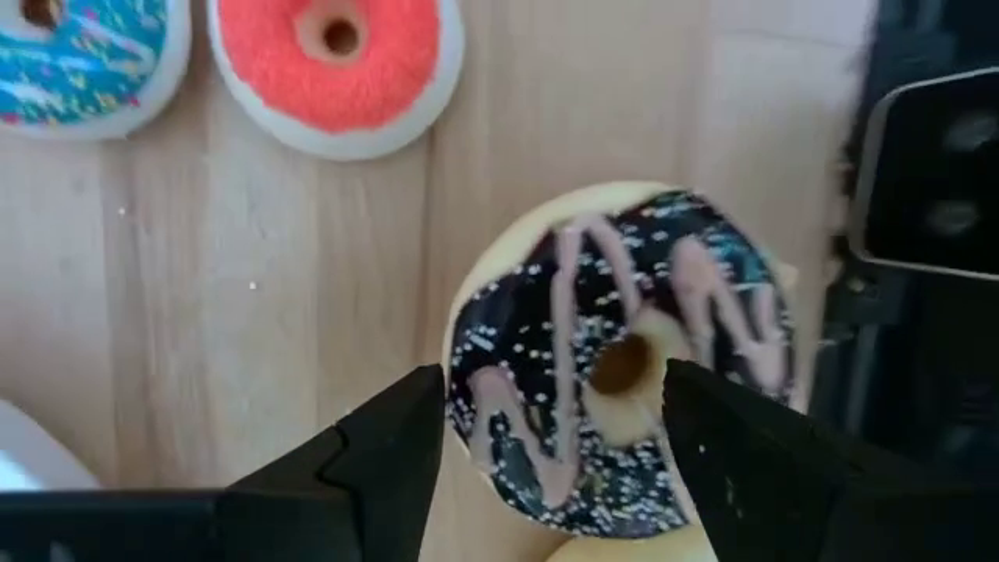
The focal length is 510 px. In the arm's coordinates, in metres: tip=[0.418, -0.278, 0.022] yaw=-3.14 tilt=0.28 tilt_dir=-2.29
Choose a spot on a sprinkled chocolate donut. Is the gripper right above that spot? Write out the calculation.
Sprinkled chocolate donut: pixel (626, 367)
Spot straight below the gripper: (550, 374)
Gap right in the image ≈ 0.011 m
Gap up in the image ≈ 0.005 m
Image right, in the arm's axes = (cos(yaw), sin(yaw)) = (cos(-3.14), sin(-3.14)) = (-1.000, -0.002)
Image up, in the arm's axes = (-sin(yaw), cos(yaw)) = (0.002, -1.000)
Move = gap right × image right + gap up × image up = 0.011 × (-1.000, -0.002) + 0.005 × (0.002, -1.000) = (-0.011, -0.005) m
Target = tip + move = (0.418, -0.278) + (-0.011, -0.005) = (0.407, -0.283) m
Length of the move = √((-0.011)² + (-0.005)²) = 0.012 m
Lined up (within 0.02 m)? 0.012 < 0.02, so yes
